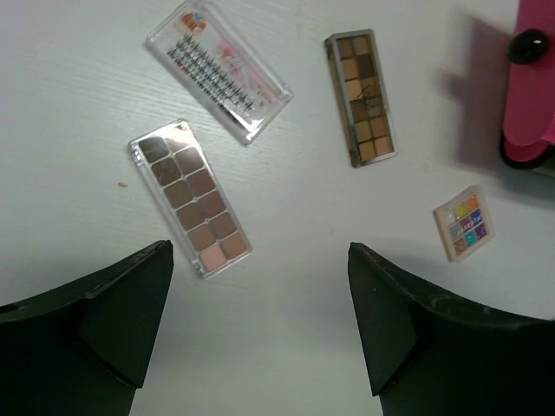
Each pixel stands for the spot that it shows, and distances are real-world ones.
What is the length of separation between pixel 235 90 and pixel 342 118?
111 mm

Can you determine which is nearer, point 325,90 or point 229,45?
point 229,45

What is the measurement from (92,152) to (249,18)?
0.581 ft

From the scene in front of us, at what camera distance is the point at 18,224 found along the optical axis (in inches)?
9.74

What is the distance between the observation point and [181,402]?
0.978 ft

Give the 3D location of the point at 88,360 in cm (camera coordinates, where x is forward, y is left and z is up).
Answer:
(8.3, 4.5, -3.7)

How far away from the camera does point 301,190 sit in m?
0.329

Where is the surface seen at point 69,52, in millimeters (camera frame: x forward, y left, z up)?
(252, 151, 119)

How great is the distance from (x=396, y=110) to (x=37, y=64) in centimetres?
32.8

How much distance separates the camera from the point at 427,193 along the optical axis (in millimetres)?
387

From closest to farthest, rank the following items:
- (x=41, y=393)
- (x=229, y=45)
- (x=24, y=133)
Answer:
(x=41, y=393) → (x=24, y=133) → (x=229, y=45)

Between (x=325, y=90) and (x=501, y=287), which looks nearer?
(x=325, y=90)

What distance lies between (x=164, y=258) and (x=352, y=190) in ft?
0.819

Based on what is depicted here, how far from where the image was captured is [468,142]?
40.6cm

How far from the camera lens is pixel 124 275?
0.336 feet

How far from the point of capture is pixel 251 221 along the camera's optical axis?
312 millimetres

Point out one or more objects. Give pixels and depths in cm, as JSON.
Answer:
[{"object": "pink-brown palette", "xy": [191, 198], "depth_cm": 28.9}]

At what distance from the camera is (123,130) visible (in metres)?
0.269
